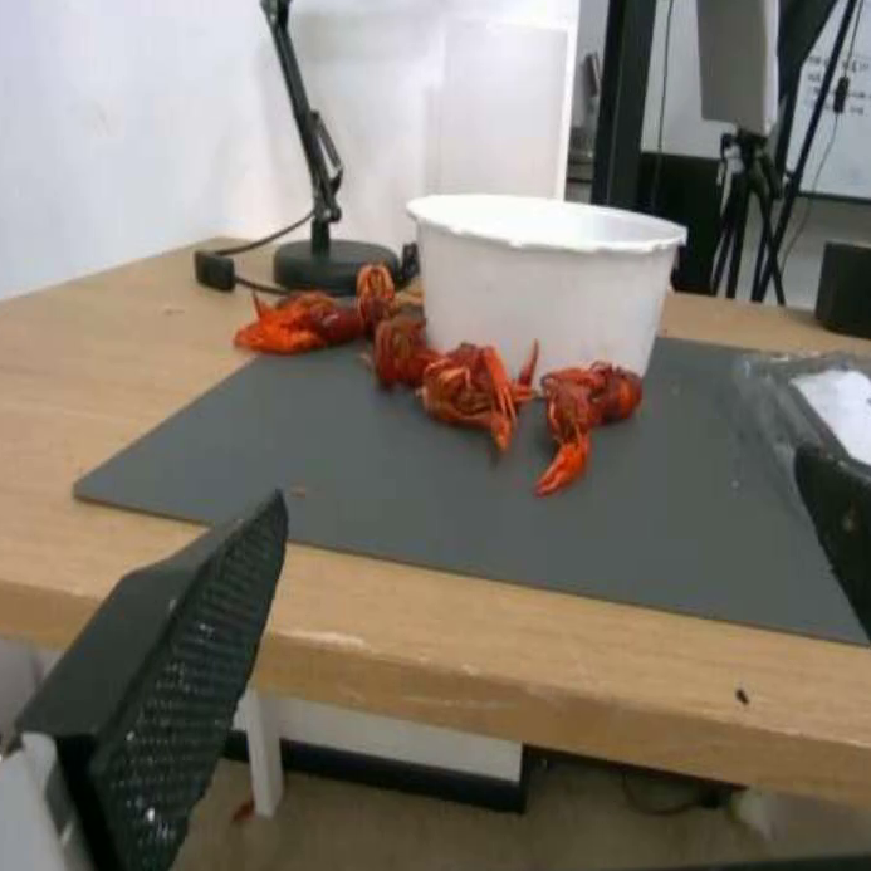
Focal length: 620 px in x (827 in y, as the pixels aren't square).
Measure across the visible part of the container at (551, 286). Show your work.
Actual size ≈ 18.1 cm
Opposite edges: (423, 280), (665, 292)
Apparent size = √((665 − 423)² + (292 − 280)²) = 242 px
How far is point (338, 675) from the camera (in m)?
0.24
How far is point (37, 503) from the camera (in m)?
0.30
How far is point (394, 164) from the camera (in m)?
0.83
